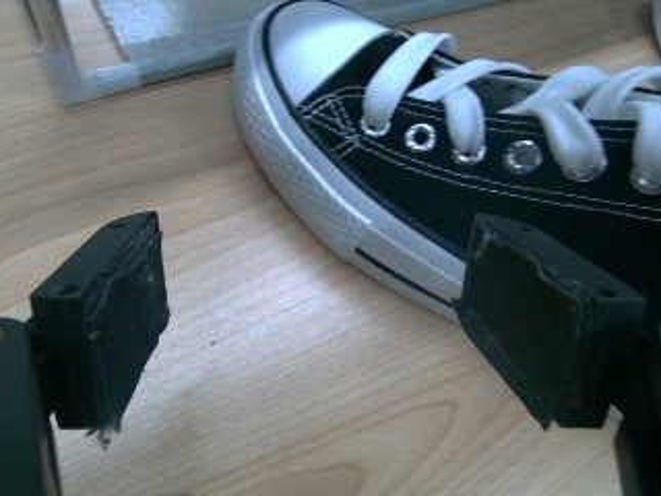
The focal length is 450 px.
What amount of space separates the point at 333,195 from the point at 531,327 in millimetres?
84

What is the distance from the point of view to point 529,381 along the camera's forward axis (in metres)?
0.087

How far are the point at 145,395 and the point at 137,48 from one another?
160mm

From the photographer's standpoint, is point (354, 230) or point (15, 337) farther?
point (354, 230)

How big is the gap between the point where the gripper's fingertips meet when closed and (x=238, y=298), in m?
0.060

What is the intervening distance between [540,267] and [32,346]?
0.087 m

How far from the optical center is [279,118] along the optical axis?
0.159m

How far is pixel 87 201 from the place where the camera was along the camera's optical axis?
0.531 ft

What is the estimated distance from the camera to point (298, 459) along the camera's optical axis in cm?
13.6

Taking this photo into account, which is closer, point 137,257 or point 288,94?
point 137,257

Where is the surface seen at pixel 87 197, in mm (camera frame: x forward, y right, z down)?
(163, -93, -19)

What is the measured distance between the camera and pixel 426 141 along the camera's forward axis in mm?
148

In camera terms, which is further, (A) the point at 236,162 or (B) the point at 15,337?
(A) the point at 236,162

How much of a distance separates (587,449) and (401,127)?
125 millimetres

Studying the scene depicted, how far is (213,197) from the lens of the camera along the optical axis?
17.6cm

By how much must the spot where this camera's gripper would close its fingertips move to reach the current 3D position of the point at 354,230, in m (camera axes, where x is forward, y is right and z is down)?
(0.048, 0.014, -0.001)

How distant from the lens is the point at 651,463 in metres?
0.068

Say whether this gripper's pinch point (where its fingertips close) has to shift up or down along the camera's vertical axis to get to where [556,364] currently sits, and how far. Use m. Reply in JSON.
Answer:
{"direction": "down", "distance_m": 0.025}

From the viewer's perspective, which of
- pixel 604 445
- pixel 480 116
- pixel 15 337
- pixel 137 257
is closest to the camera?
pixel 15 337

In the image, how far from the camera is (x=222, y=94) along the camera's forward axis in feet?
0.673

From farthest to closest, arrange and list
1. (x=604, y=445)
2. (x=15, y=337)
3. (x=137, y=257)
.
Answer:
(x=604, y=445) > (x=137, y=257) > (x=15, y=337)

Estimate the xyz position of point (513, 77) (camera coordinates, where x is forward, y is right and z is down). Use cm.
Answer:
(15.3, 6.0, -5.6)

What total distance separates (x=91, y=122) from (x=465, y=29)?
0.711ft

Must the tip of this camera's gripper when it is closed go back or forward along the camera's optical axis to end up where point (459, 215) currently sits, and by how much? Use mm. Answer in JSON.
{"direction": "forward", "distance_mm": 39}

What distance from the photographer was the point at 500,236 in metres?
0.096

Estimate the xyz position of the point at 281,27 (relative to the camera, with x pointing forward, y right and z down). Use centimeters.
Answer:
(16.9, -1.9, -8.4)

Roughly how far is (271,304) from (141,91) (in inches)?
4.60
